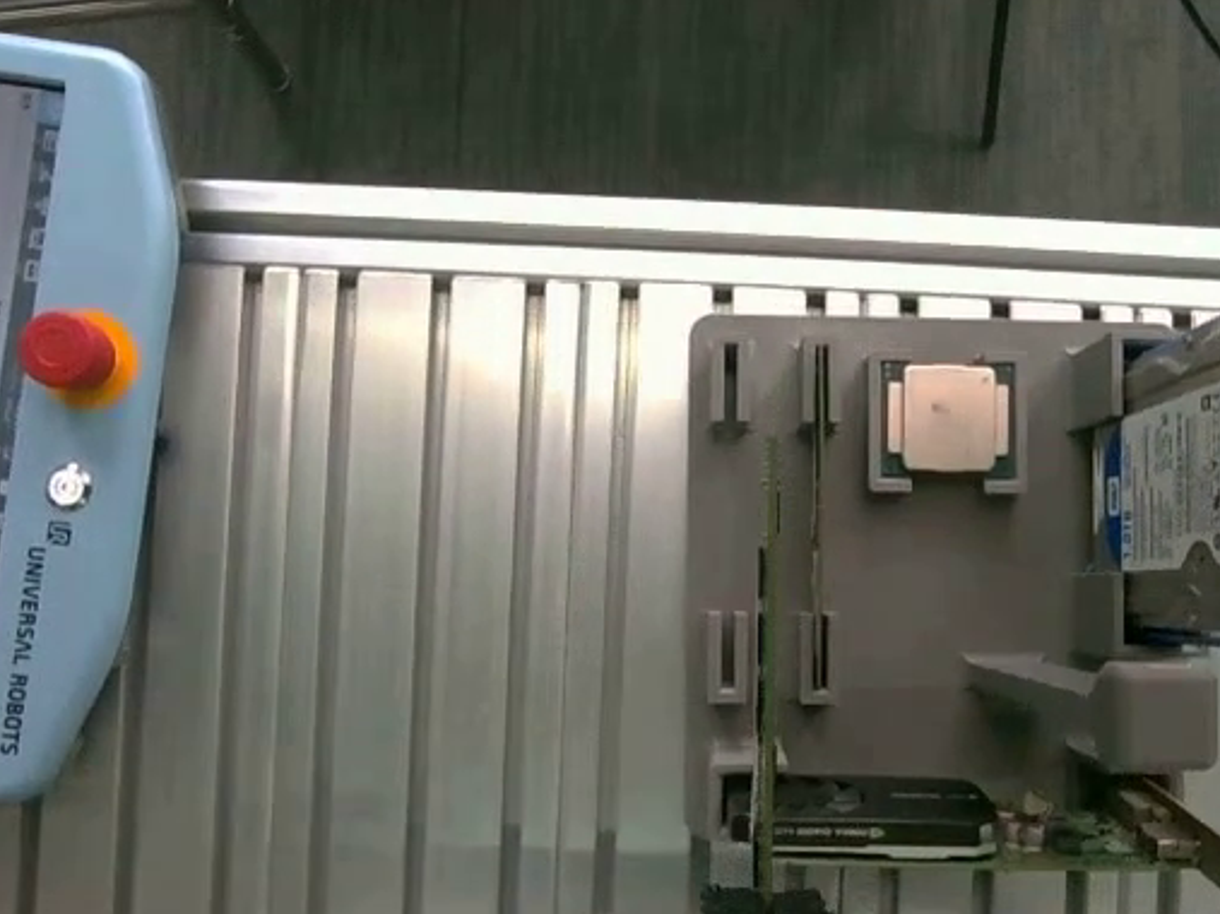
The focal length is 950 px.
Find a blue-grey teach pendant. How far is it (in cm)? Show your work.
Location: (22, 412)
Endpoints: (64, 44), (64, 761)
Size in pixels = 761 - 44 = 717 px
True size: about 27.9 cm
Distance = focal length * true size / size in pixels = 950 * 27.9 / 717 = 37.0 cm
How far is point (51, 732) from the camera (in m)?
0.36
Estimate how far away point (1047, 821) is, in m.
0.34
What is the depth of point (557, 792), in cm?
39.4
